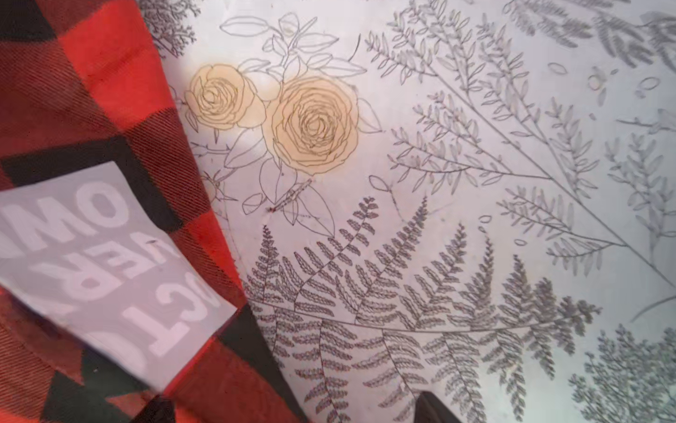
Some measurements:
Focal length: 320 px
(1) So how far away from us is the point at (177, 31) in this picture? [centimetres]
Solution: Depth: 13.1 cm.
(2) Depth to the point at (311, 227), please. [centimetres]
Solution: Roughly 13.1 cm from the viewpoint.
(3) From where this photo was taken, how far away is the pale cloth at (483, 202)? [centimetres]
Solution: Roughly 14.3 cm.
